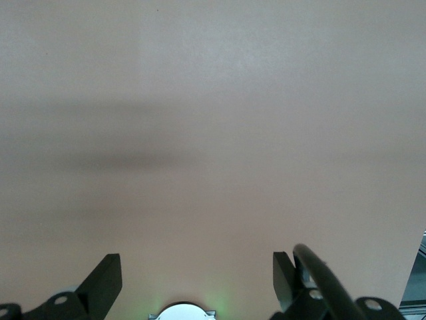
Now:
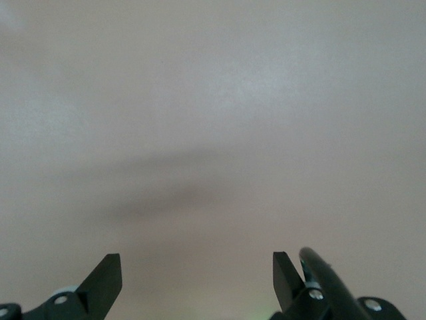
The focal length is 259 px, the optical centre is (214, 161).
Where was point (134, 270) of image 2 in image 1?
[92, 241]
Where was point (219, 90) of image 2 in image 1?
[217, 58]
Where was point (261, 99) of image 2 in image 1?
[261, 78]
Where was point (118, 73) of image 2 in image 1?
[98, 12]
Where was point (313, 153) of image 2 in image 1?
[300, 143]
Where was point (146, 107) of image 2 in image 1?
[129, 61]
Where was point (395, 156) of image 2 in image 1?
[372, 158]
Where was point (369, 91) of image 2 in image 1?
[366, 91]
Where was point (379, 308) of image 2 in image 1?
on the gripper
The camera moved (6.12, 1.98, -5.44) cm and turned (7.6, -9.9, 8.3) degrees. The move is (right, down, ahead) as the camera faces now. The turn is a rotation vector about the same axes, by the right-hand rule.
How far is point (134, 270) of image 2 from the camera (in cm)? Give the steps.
In image 1: (92, 241)
Lens distortion: small
Corrected for the turn = (92, 241) rotated by (-7.6, 9.9, -8.3) degrees = (153, 288)
Disparity in x = 153 - 134 = 19 px
Pixels from centre = 153 - 214 = -61 px
Depth = (focal length × move right - pixels from centre × move ahead) / disparity = (259 × 6.12 - (-61) × (-5.44)) / 19 = (1585.08 - 331.84) / 19 = 1253.24 / 19 = 66.0 cm
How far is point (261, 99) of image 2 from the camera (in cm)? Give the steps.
In image 1: (261, 78)
Lens distortion: small
Corrected for the turn = (261, 78) rotated by (-7.6, 9.9, -8.3) degrees = (296, 103)
Disparity in x = 296 - 261 = 35 px
Pixels from centre = 296 - 214 = 82 px
Depth = (focal length × move right - pixels from centre × move ahead) / disparity = (259 × 6.12 - 82 × (-5.44)) / 35 = (1585.08 - (-446.08)) / 35 = 2031.16 / 35 = 58.0 cm
